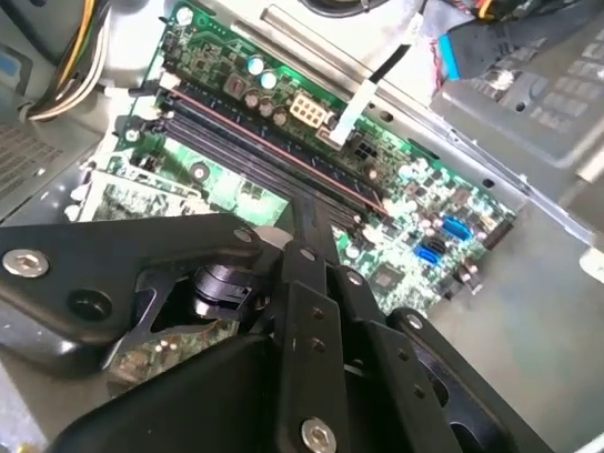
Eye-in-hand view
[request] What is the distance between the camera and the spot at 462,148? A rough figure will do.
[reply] Around 0.28 meters
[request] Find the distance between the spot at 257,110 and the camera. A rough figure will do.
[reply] Around 0.24 meters
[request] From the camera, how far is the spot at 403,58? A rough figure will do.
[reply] Around 0.26 meters
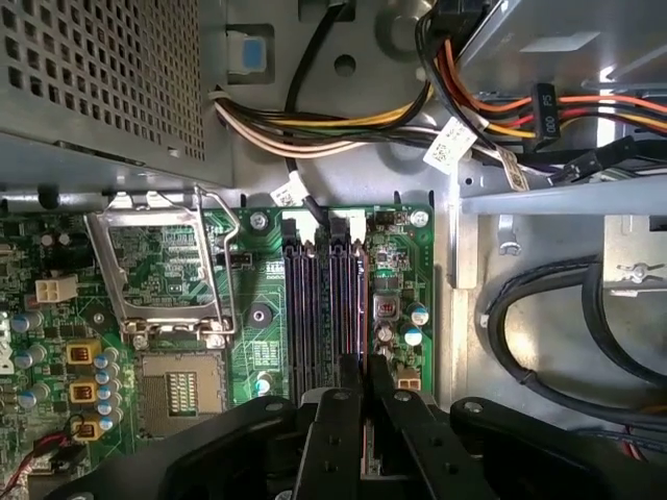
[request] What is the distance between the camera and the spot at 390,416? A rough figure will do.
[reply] Around 0.10 meters
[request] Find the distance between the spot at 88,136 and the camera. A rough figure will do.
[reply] Around 0.08 meters
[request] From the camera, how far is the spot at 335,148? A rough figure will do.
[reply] Around 0.19 meters
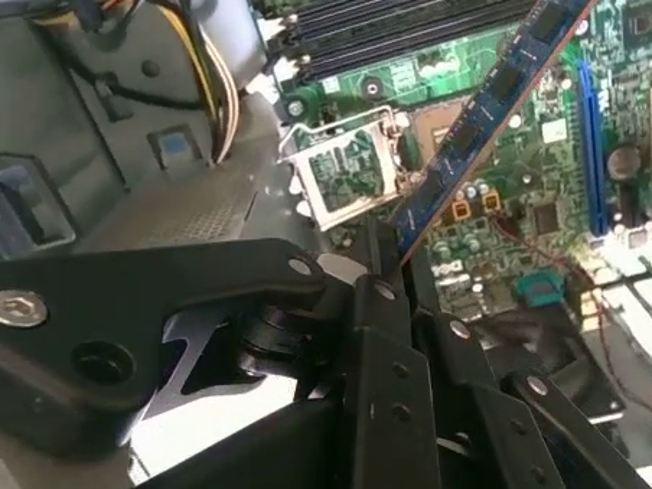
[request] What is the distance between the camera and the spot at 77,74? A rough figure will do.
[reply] Around 0.33 meters
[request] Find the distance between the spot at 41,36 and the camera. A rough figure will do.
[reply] Around 0.31 meters
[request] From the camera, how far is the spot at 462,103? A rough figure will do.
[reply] Around 0.31 meters
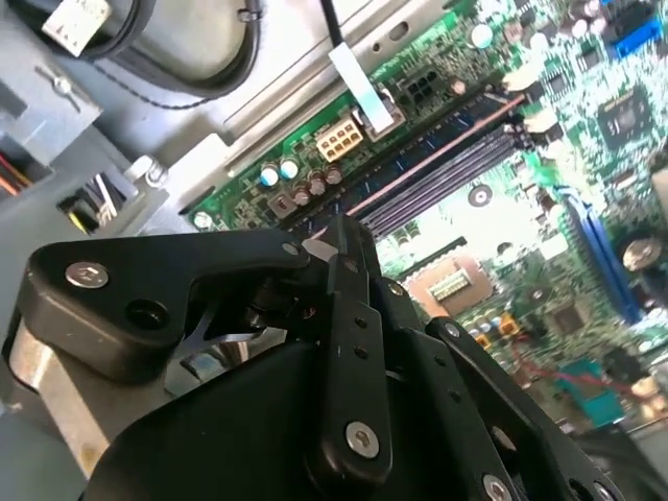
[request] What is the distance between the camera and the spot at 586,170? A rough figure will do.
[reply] Around 0.20 meters
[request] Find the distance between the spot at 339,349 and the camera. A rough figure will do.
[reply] Around 0.08 meters
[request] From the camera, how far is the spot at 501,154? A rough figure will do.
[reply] Around 0.19 meters
